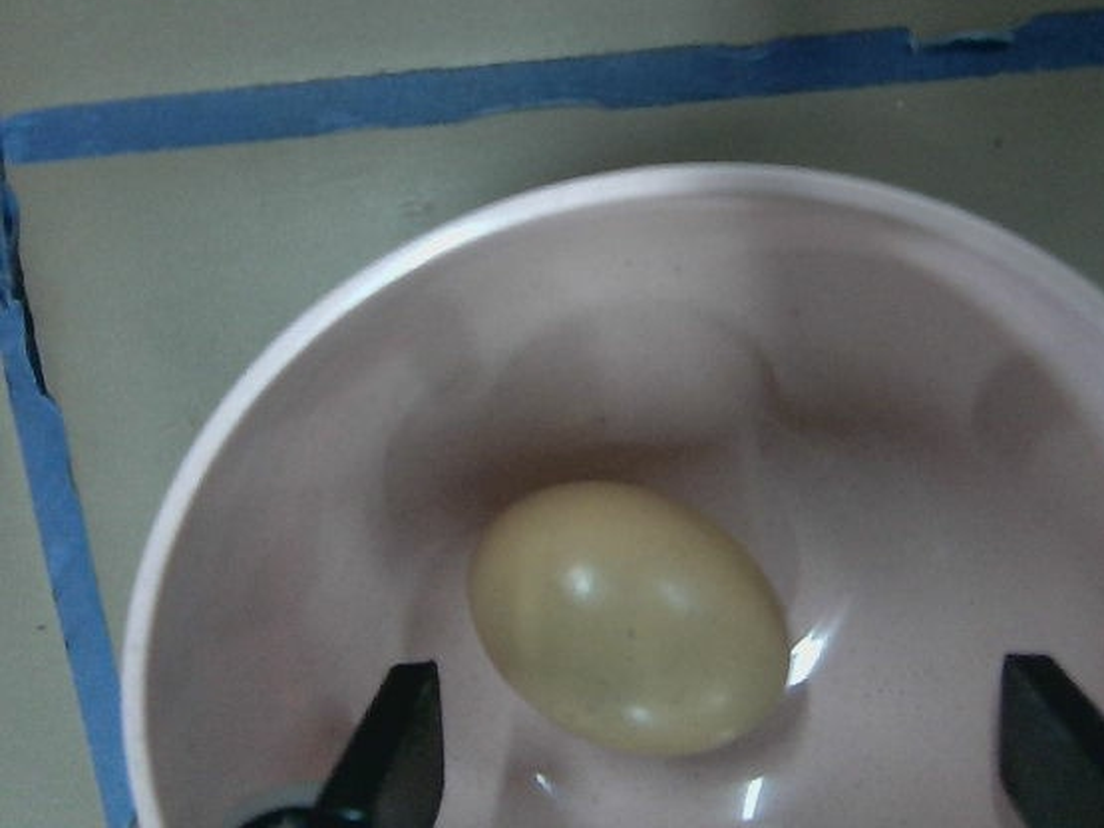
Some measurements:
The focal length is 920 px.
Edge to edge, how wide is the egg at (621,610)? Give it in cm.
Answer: Maybe 5.7 centimeters.
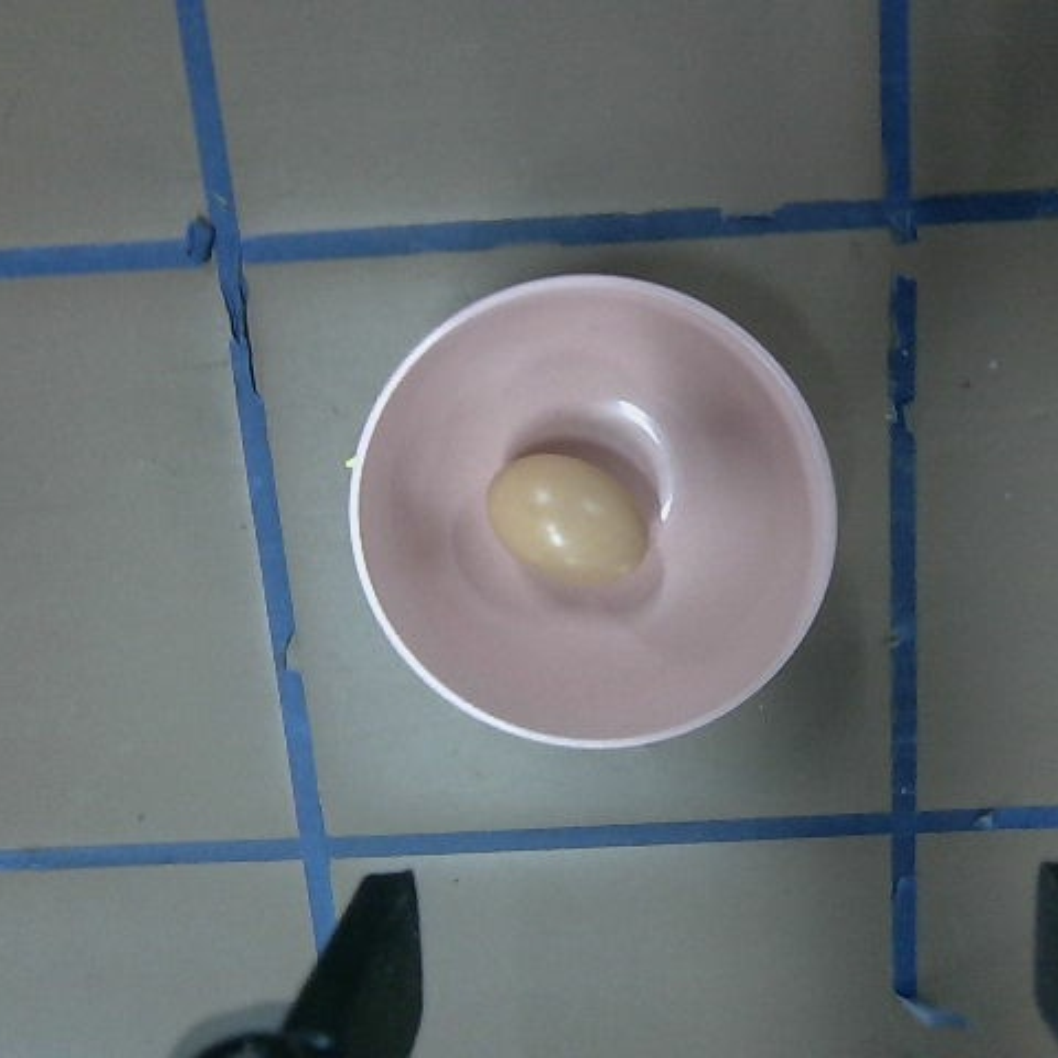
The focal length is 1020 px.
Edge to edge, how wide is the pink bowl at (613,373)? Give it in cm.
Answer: Maybe 14.8 centimeters.
